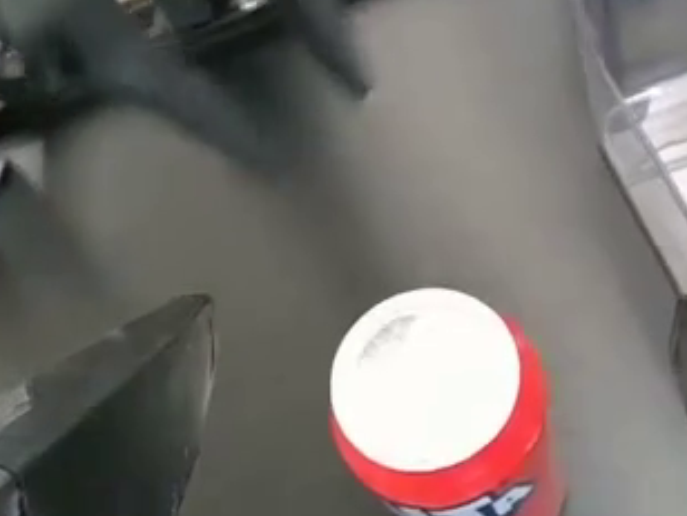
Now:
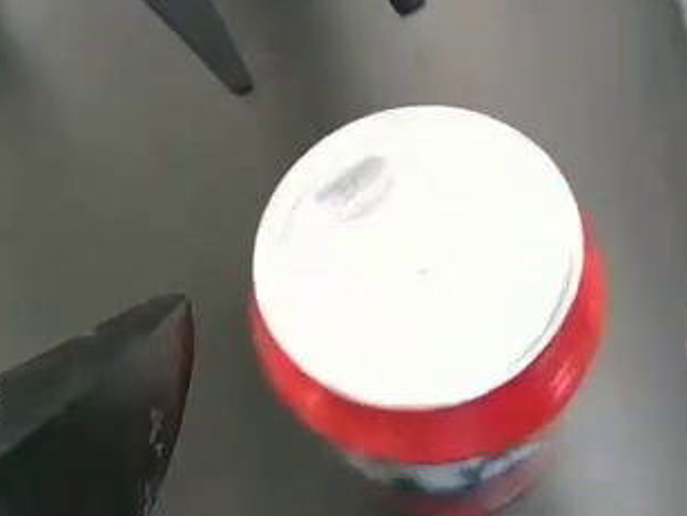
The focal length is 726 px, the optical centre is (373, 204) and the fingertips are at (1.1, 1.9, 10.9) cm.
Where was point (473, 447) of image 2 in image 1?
[483, 485]
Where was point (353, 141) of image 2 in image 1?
[385, 311]
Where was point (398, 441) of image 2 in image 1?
[433, 493]
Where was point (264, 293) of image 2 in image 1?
[340, 412]
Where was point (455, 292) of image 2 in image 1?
[454, 394]
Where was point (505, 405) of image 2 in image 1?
[496, 454]
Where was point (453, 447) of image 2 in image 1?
[470, 488]
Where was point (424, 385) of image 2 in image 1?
[444, 452]
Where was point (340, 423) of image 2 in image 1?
[396, 489]
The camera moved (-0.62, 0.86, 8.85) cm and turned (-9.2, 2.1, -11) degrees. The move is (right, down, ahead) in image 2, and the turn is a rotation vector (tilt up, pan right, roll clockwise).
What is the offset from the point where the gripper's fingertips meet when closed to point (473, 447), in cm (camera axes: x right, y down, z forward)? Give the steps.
In image 1: (483, 485)
Lens distortion: small
Without the rotation = (483, 485) rotated by (9.2, -2.1, 11) degrees = (410, 370)
Disparity in y = 370 - 447 = -77 px
Pixels from centre = 370 - 204 = 166 px
Depth = (focal length * move down - pixels from centre * move ahead) / disparity = (726 * 0.86 - 166 * 8.85) / (-77) = (624.36 - 1469.1) / (-77) = -844.74 / (-77) = 11.0 cm
Right of the camera = (x - centre x) * depth / focal length = (473 - 373) * 11.0 / 726 = 1.5 cm
Down from the camera = (y - centre y) * depth / focal length = (447 - 204) * 11.0 / 726 = 3.7 cm
Offset = (right, down, depth) - fingertips = (1.5, 3.7, 11.0) - (1.1, 1.9, 10.9) = (0.4, 1.8, 0.1) cm
Between the fingers? maybe
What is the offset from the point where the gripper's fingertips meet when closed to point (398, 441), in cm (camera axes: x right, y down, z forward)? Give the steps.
In image 1: (433, 493)
Lens distortion: small
Without the rotation = (433, 493) rotated by (9.2, -2.1, 11) degrees = (362, 369)
Disparity in y = 369 - 441 = -72 px
Pixels from centre = 369 - 204 = 165 px
Depth = (focal length * move down - pixels from centre * move ahead) / disparity = (726 * 0.86 - 165 * 8.85) / (-72) = (624.36 - 1460.25) / (-72) = -835.89 / (-72) = 11.6 cm
Right of the camera = (x - centre x) * depth / focal length = (398 - 373) * 11.6 / 726 = 0.4 cm
Down from the camera = (y - centre y) * depth / focal length = (441 - 204) * 11.6 / 726 = 3.8 cm
Offset = (right, down, depth) - fingertips = (0.4, 3.8, 11.6) - (1.1, 1.9, 10.9) = (-0.7, 1.9, 0.7) cm
Between the fingers? no
